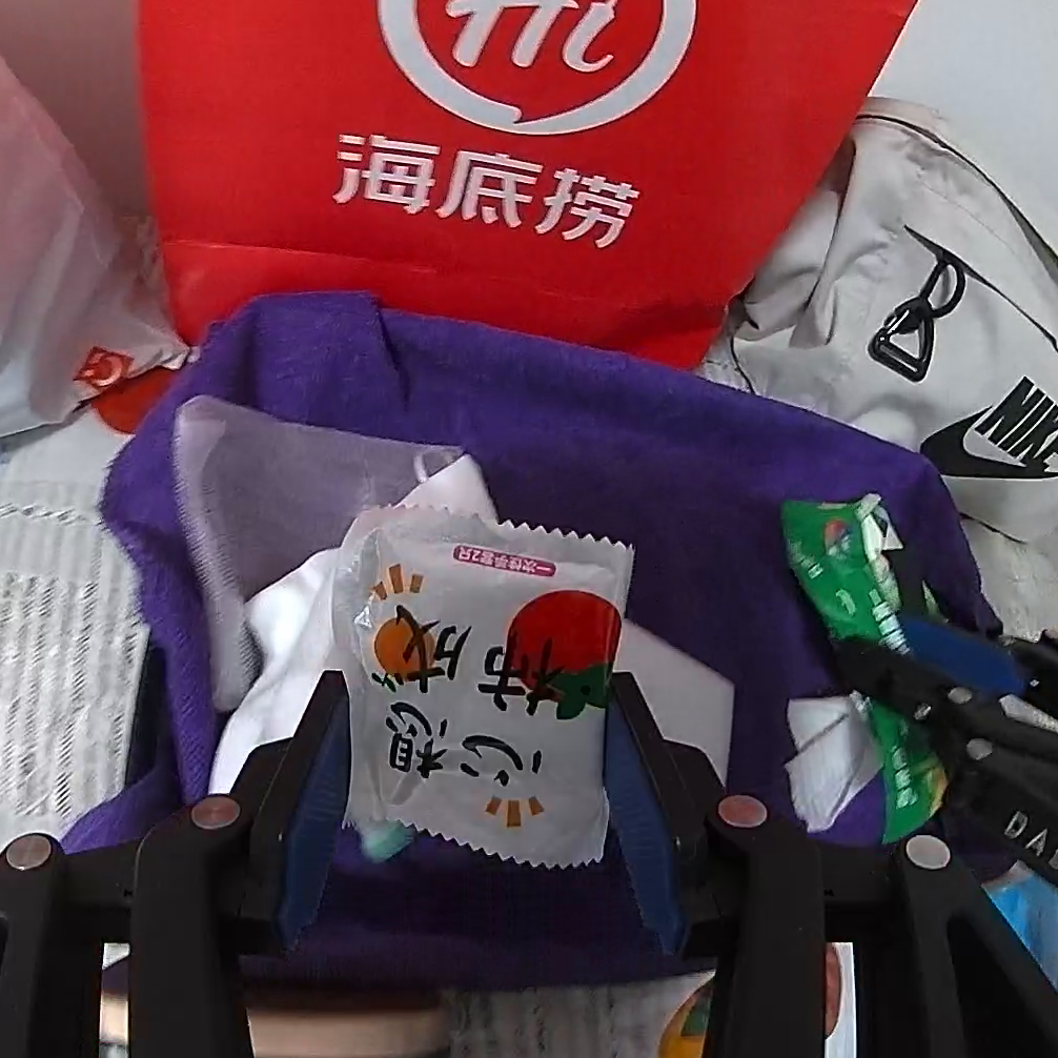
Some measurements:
1. gripper aperture needed for the white snack packet near <483, 678>?
0.048 m
2. distance the red paper bag near <520, 58> and the white snack packet near <483, 678>
0.160 m
3. The red paper bag near <520, 58> or the white snack packet near <483, 678>: which one is farther away from the camera?
The red paper bag
4. For this image, determine the depth of the purple towel near <593, 447>.
0.254 m
